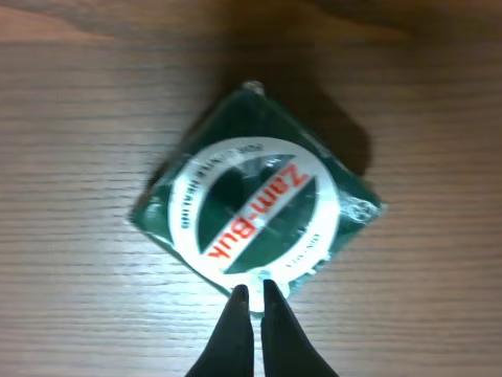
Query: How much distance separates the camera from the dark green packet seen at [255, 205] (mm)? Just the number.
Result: 108
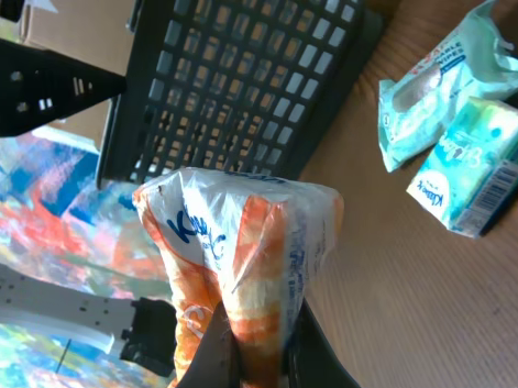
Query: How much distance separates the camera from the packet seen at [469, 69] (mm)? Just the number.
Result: 227
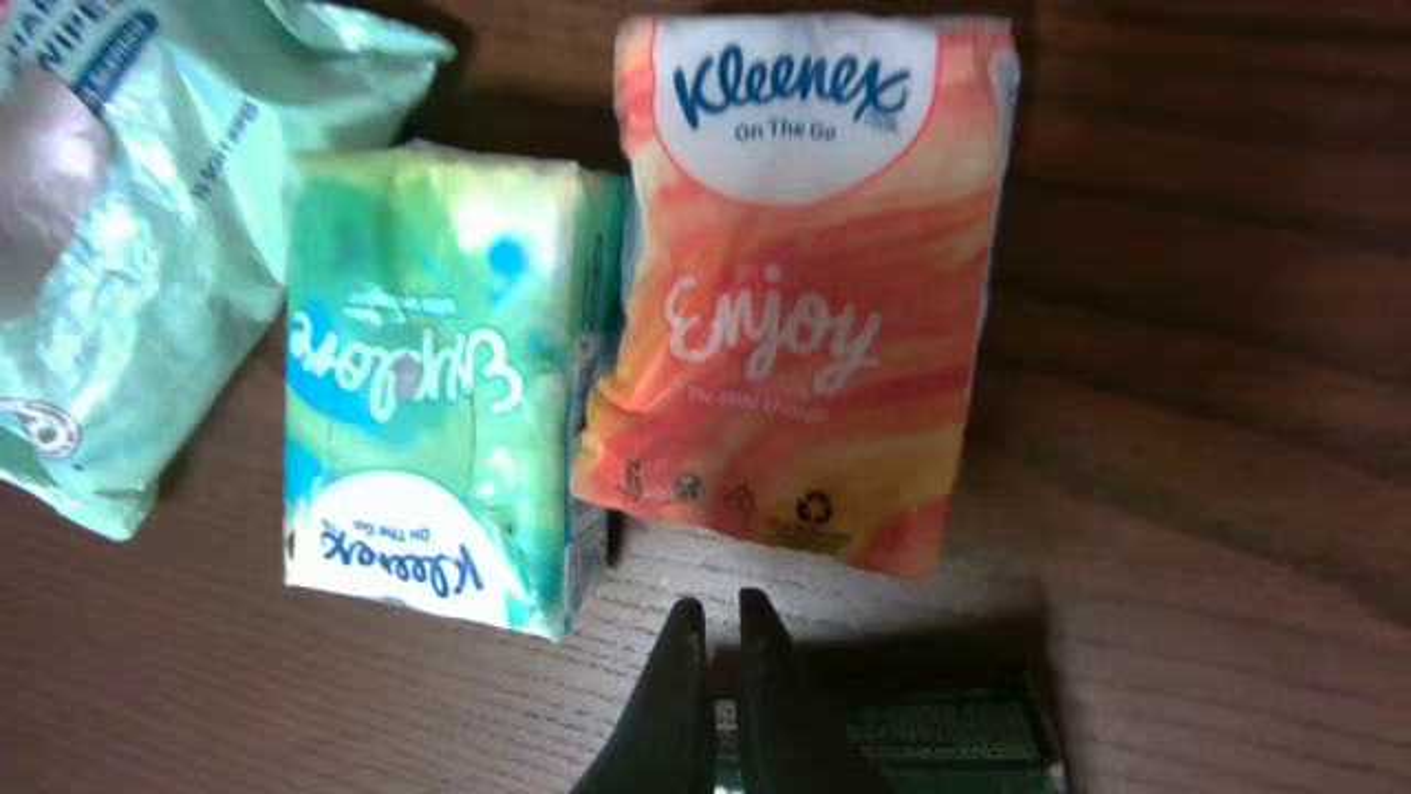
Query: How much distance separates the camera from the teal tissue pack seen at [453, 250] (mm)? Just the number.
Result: 107
